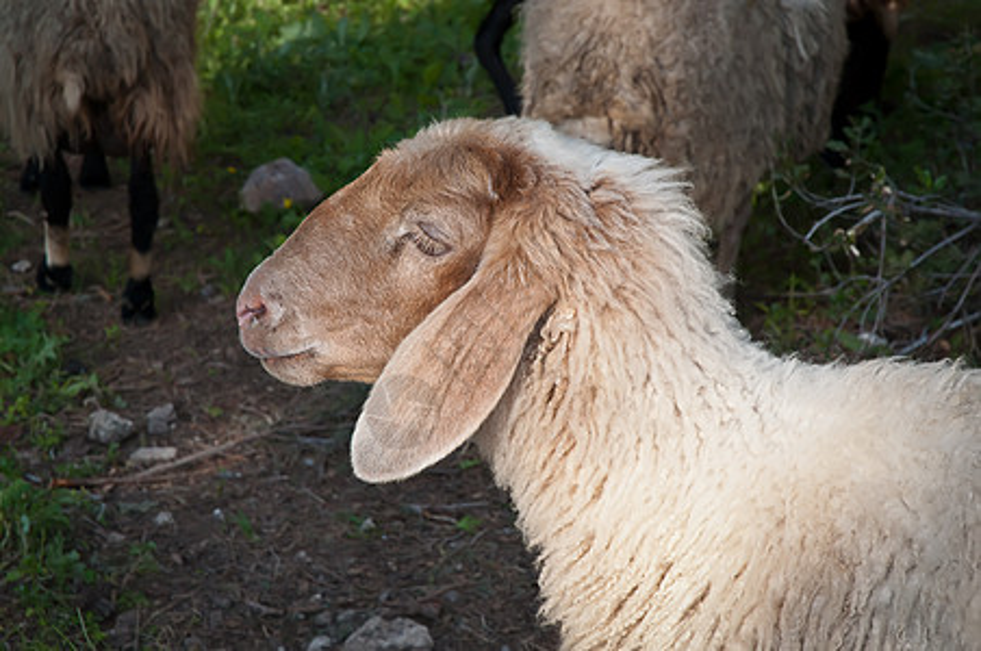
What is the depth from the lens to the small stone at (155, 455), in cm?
439.1
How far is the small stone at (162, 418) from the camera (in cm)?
459.8
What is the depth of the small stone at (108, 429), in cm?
447.3
